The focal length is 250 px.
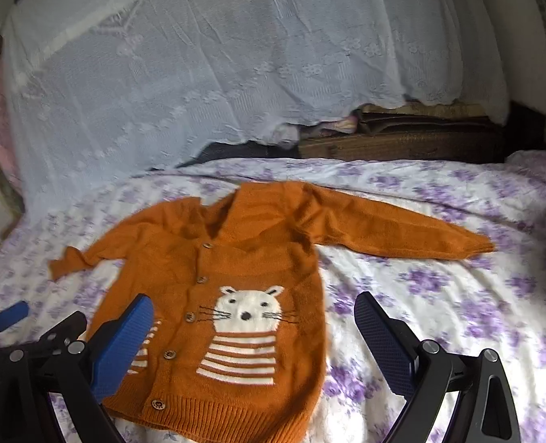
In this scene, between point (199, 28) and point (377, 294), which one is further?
point (199, 28)

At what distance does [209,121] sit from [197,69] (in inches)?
6.50

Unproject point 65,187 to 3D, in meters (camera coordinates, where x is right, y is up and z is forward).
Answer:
(-0.803, 0.139, 0.710)

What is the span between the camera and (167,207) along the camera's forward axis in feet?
1.436

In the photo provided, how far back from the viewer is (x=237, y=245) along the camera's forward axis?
32.6 cm

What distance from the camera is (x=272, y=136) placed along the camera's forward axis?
2.168 feet

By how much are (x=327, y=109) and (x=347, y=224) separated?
1.287 ft

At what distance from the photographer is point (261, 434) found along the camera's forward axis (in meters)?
0.128

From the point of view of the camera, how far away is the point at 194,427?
0.131 m

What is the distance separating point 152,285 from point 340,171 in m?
0.339

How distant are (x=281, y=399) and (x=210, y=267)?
0.588 ft

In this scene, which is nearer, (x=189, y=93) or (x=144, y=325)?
(x=144, y=325)

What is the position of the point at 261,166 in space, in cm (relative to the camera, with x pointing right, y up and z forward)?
(-2.1, 10.8, 47.7)

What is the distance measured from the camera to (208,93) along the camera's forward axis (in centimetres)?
61.8

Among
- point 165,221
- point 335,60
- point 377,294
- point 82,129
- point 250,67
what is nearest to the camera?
point 377,294

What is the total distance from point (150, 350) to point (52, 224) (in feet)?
2.382

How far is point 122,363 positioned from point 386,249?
0.281 metres

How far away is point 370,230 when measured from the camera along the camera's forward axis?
0.303m

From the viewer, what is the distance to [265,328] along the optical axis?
212mm

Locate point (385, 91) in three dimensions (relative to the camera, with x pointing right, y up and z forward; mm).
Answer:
(281, 319, 506)

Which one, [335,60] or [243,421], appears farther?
[335,60]

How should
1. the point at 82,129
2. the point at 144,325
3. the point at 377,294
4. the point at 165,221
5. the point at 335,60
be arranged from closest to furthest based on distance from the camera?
the point at 144,325, the point at 377,294, the point at 165,221, the point at 335,60, the point at 82,129

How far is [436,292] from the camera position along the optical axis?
20.5 cm
